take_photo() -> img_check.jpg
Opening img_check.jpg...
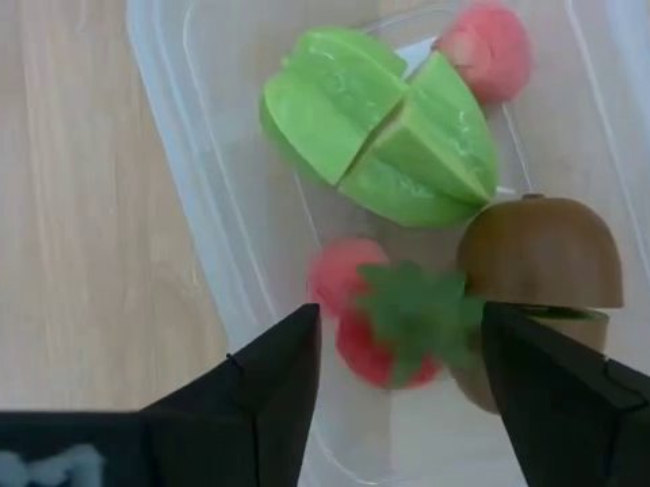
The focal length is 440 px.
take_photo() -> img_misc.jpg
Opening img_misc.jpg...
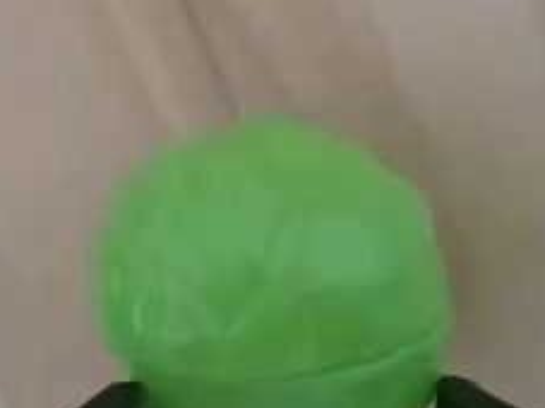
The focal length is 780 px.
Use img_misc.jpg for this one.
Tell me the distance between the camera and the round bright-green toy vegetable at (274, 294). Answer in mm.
99 mm from the camera.

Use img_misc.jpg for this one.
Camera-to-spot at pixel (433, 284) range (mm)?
Depth: 107 mm.

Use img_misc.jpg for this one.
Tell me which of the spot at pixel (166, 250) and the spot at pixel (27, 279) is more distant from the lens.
My answer is the spot at pixel (27, 279).

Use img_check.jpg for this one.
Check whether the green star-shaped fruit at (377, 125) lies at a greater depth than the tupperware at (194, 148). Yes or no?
no

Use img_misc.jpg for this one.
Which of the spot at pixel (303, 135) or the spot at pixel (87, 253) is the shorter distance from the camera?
It looks like the spot at pixel (303, 135) is nearer.

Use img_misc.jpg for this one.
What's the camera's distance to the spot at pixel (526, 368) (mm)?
128 mm, roughly.

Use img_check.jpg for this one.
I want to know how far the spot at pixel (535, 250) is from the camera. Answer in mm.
Looks like 115 mm.

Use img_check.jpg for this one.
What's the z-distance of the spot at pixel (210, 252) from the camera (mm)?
It's roughly 174 mm from the lens.

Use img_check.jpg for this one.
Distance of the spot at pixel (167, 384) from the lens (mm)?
Somewhere near 181 mm.

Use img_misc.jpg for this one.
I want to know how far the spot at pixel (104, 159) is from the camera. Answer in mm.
139 mm, roughly.

